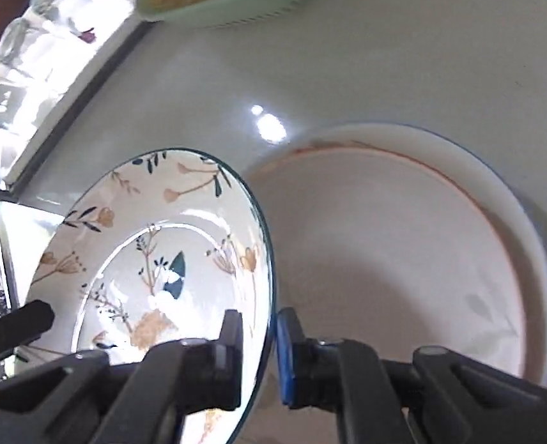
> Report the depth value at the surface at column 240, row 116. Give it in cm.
31.9
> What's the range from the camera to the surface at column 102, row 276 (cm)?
20.9
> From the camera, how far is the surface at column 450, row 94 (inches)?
9.5
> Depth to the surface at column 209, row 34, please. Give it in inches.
13.8
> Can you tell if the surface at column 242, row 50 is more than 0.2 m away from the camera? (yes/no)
Yes
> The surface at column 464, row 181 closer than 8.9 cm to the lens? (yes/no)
No
